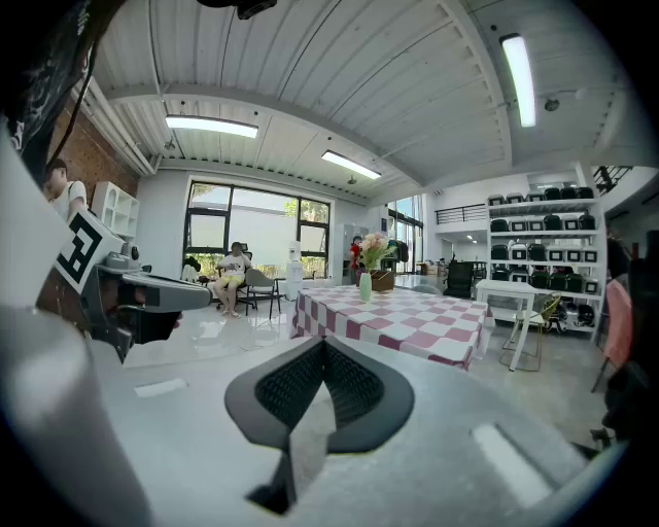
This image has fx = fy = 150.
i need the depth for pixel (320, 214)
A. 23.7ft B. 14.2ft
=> B. 14.2ft
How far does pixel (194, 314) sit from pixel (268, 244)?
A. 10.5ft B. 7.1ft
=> B. 7.1ft
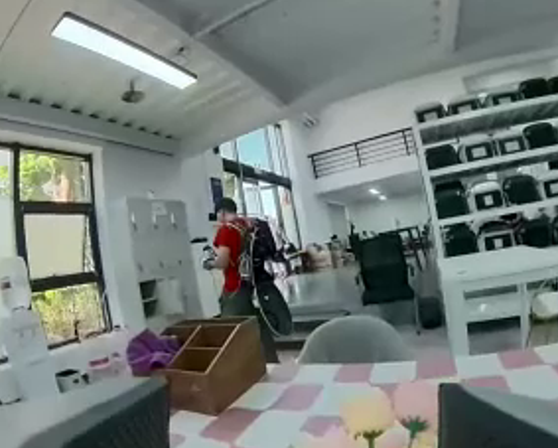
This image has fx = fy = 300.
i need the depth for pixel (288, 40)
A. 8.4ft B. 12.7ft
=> A. 8.4ft
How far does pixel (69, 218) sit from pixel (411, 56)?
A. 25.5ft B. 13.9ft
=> B. 13.9ft
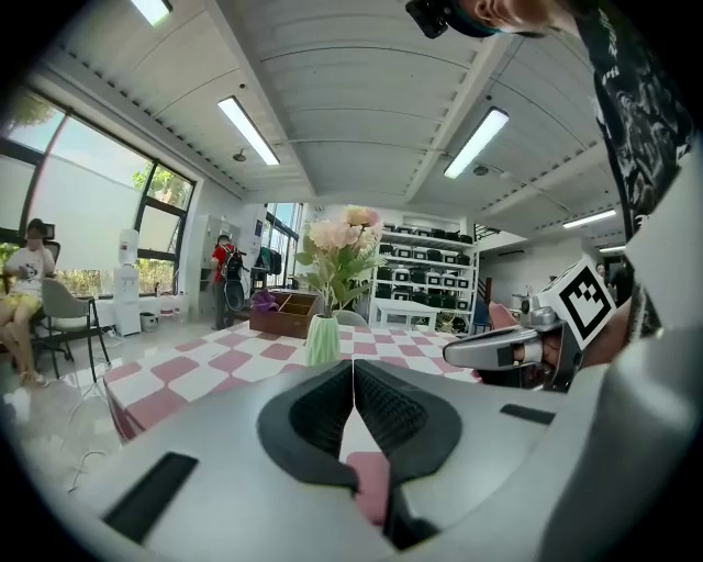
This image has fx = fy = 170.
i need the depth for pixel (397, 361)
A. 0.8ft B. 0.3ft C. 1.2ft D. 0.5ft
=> C. 1.2ft
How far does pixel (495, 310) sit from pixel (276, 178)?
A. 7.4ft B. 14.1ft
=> B. 14.1ft
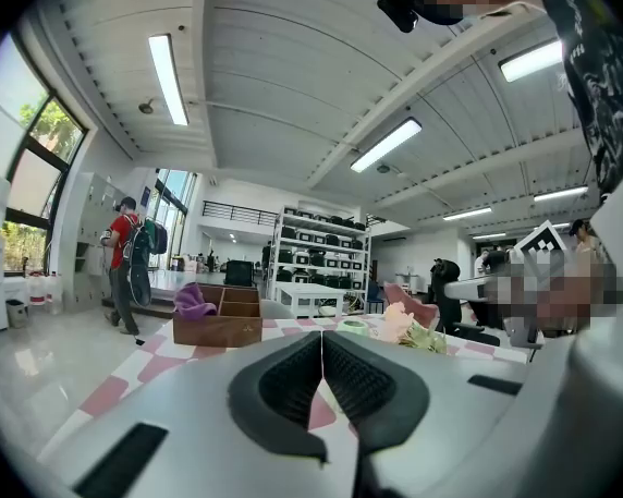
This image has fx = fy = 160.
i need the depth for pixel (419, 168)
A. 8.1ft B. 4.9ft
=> A. 8.1ft
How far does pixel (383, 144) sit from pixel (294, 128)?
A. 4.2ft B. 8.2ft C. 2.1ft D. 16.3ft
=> A. 4.2ft
